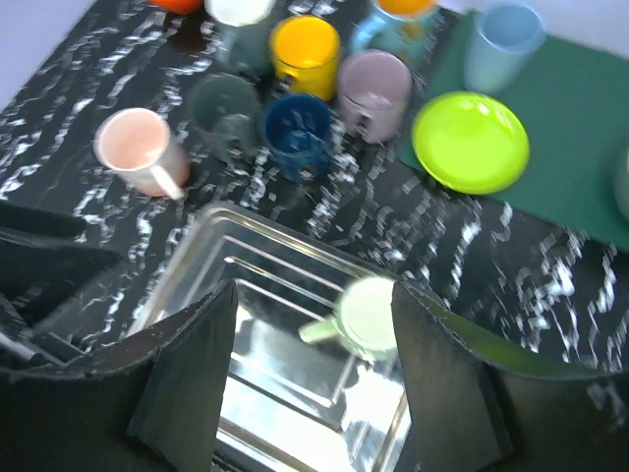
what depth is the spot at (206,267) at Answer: The spot at (206,267) sits about 501 millimetres away.
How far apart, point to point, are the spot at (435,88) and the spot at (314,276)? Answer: Approximately 330 millimetres.
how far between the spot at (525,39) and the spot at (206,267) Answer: About 498 millimetres, straight-line.
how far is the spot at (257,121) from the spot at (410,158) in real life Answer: About 212 millimetres.
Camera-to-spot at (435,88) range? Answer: It's about 564 millimetres away.
